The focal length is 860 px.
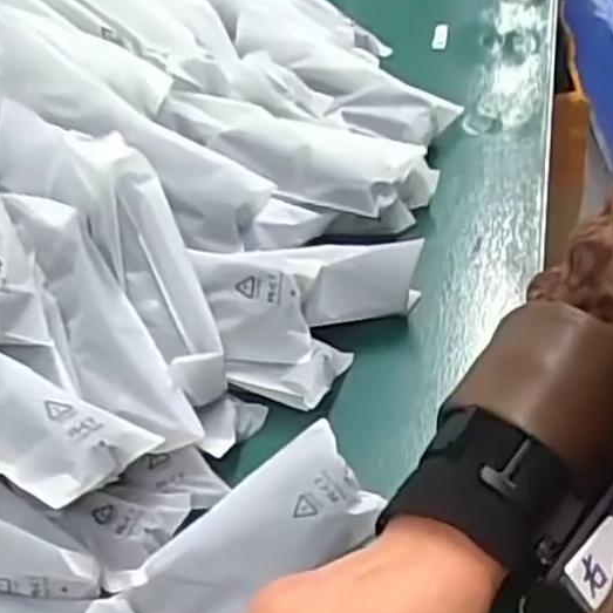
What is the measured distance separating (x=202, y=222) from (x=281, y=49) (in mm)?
166

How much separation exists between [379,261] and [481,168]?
149mm

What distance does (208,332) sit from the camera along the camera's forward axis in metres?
0.456

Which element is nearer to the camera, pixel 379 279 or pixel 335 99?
pixel 379 279

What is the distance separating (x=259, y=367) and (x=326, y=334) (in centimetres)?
4.6

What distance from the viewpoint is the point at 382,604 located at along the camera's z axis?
29.1 cm

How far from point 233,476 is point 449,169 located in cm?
26.6

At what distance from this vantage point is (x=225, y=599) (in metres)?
0.388

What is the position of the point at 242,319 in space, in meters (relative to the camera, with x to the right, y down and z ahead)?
(-0.032, 0.008, 0.466)

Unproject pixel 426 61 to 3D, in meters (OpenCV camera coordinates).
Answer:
(0.091, -0.176, 0.668)

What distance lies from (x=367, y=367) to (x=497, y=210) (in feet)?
0.478

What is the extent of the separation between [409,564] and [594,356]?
11.6cm

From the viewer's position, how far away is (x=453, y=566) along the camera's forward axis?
0.306 metres

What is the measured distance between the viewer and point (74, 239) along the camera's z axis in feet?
1.516

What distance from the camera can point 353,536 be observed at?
0.403 m

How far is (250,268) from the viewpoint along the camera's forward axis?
470mm

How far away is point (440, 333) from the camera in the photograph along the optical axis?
1.642 feet

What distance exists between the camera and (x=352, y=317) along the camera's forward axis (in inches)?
19.39

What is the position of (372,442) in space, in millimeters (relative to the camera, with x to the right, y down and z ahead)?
(35, 72, 456)
